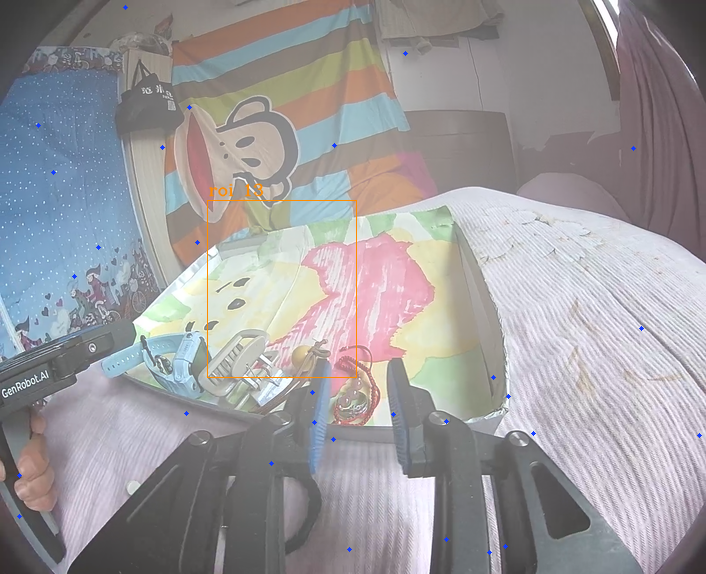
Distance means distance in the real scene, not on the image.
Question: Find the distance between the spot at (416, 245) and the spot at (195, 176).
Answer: 127.7 centimeters

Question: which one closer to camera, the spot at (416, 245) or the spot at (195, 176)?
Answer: the spot at (416, 245)

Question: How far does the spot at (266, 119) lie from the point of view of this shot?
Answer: 116.4 centimeters

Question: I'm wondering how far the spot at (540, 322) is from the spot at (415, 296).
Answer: 11.4 centimeters

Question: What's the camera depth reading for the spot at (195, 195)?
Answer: 108.1 centimeters

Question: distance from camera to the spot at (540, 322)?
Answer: 16.8 centimeters

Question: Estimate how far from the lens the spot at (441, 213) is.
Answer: 29.3 centimeters

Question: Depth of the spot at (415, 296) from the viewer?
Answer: 24.2 centimeters

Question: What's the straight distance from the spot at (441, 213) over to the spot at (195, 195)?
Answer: 123.8 centimeters

